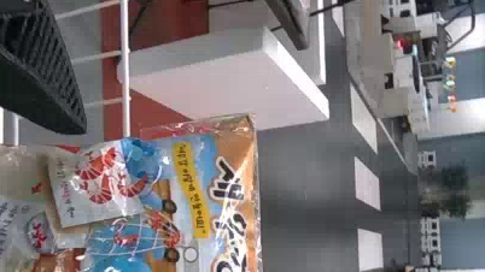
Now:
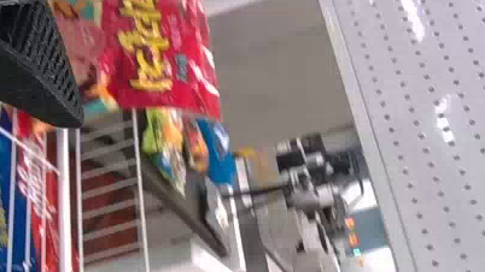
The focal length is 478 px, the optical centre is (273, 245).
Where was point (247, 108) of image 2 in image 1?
out of view
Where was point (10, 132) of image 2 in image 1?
out of view
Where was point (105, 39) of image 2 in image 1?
out of view
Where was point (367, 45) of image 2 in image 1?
out of view
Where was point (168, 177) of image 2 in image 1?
out of view
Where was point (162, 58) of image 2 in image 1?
out of view
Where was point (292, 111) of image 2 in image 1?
out of view
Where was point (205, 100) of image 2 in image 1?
out of view
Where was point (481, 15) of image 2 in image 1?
out of view
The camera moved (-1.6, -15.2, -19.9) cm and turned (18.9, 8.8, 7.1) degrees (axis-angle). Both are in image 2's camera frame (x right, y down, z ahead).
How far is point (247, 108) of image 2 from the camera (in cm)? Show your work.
In image 1: out of view, so can't triangulate
Estimated depth ≈ 229.9 cm
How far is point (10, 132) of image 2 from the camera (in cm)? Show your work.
In image 1: out of view, so can't triangulate
Estimated depth ≈ 50.5 cm
